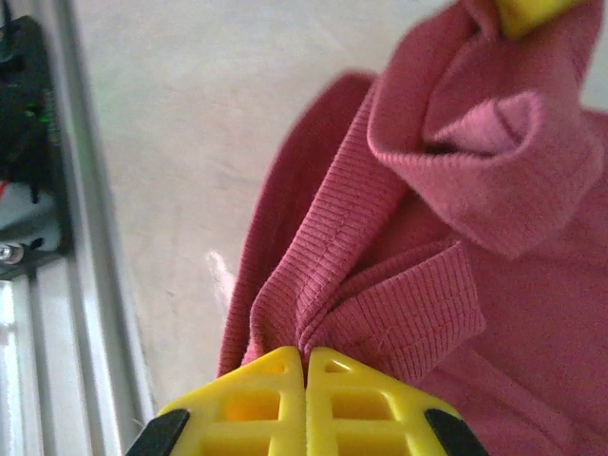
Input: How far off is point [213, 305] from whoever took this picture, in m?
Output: 0.200 m
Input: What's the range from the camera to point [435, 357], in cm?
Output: 10.0 cm
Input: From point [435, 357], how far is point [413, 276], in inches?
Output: 0.9 in
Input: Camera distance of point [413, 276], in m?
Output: 0.096 m
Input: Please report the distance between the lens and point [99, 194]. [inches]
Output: 9.3 in
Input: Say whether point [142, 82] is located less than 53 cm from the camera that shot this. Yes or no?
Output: yes
